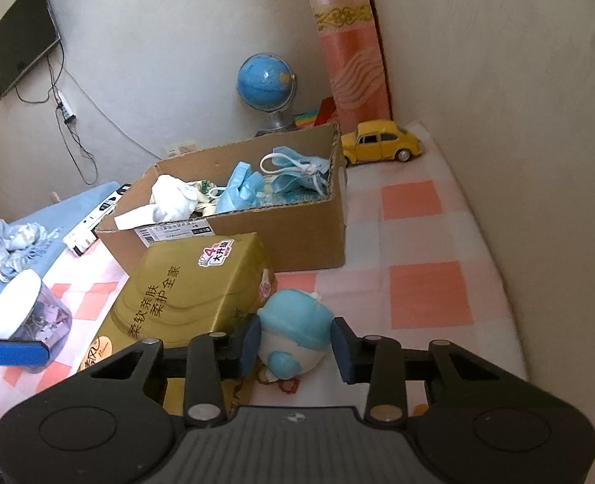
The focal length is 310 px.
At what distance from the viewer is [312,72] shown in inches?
41.87

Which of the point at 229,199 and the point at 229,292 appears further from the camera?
the point at 229,199

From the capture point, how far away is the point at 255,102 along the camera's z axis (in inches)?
38.78

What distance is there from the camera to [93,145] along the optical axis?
132.9 centimetres

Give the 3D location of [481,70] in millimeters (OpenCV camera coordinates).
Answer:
(134, -126, 170)

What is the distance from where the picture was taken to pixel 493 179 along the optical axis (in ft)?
0.639

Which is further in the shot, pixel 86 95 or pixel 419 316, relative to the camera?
pixel 86 95

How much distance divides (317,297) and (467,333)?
0.108 metres

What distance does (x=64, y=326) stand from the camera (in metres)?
0.256

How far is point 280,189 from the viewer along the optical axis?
0.844 feet

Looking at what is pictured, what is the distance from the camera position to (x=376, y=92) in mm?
718

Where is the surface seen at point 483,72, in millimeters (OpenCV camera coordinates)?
(134, -123, 168)

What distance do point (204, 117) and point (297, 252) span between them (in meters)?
1.214

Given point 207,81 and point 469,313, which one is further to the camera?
point 207,81

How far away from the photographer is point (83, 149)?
4.404ft

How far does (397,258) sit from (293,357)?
0.116 meters

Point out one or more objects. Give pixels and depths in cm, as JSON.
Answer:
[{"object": "blue plush toy", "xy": [297, 341], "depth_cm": 15.8}, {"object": "gold tissue pack", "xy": [190, 294], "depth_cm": 16.8}, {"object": "bench", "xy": [414, 257], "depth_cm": 22.5}, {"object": "cardboard box", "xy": [307, 235], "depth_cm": 21.5}]

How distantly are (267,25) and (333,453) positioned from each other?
1.251 meters
